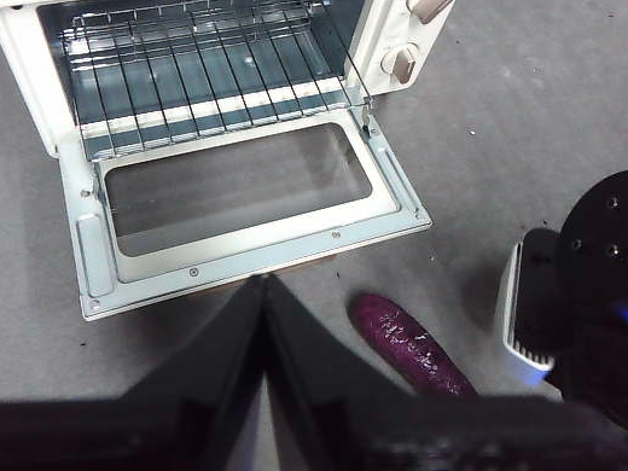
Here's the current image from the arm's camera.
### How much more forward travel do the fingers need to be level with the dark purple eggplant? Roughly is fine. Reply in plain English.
Approximately 26 centimetres.

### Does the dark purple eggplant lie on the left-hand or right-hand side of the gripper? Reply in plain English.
The answer is right.

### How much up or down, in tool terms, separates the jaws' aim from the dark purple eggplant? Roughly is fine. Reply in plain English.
Approximately 20 centimetres down.

